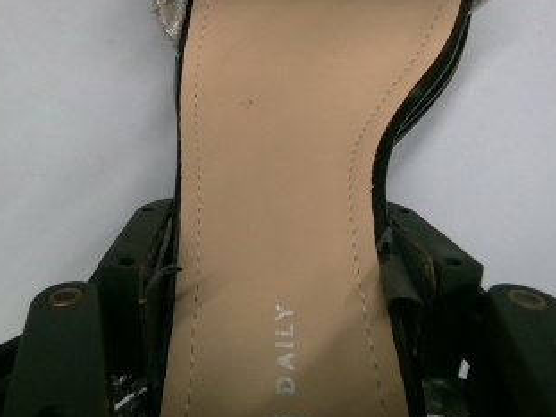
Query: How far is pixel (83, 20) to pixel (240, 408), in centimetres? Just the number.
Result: 13.7
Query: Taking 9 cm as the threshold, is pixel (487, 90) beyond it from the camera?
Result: yes
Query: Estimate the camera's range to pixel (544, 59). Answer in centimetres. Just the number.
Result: 13.8
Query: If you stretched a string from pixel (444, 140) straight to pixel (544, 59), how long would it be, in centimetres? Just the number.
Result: 4.5
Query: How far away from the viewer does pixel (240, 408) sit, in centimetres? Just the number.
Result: 7.0
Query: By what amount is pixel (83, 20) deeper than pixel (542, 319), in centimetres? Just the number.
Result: 6.7
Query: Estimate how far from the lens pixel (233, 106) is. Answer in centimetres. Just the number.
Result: 9.3
